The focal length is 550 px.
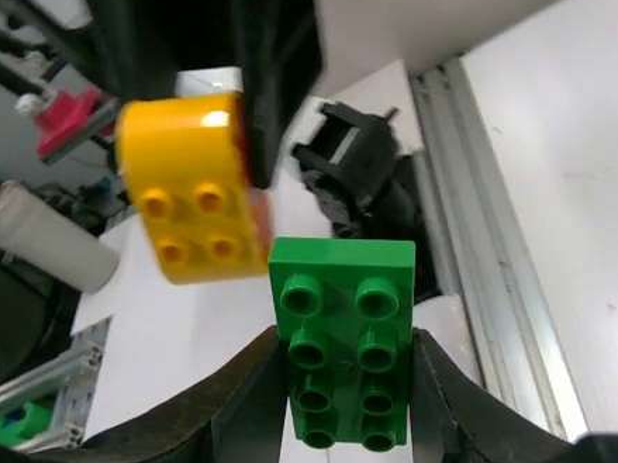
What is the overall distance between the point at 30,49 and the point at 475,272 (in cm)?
118.3

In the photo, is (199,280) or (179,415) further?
(199,280)

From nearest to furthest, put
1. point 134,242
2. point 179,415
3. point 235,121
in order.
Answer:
point 179,415, point 235,121, point 134,242

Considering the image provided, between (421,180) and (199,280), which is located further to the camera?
(421,180)

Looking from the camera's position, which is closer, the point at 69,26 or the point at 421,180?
the point at 69,26

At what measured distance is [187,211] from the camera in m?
0.171

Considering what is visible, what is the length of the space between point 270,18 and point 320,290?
10.0 cm

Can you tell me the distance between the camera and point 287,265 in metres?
0.120

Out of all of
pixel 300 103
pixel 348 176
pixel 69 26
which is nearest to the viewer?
pixel 300 103

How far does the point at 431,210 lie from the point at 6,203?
1.924 feet

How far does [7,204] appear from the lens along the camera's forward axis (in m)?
0.801

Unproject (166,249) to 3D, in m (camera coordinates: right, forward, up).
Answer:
(-0.044, 0.179, -0.006)

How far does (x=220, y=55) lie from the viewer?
0.237 meters

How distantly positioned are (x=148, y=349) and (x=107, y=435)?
27.18 inches

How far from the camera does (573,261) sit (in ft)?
1.429

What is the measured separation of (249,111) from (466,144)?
47.8cm

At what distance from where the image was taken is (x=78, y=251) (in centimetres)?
87.3

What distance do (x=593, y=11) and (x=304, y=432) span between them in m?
0.630

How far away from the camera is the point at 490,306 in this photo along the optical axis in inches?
18.44

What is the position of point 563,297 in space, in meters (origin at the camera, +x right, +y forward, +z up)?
(0.205, 0.422, -0.053)

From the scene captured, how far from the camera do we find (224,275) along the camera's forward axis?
0.602 ft

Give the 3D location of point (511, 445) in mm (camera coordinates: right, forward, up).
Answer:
(26, 67, -28)

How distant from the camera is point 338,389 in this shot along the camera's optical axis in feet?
0.448
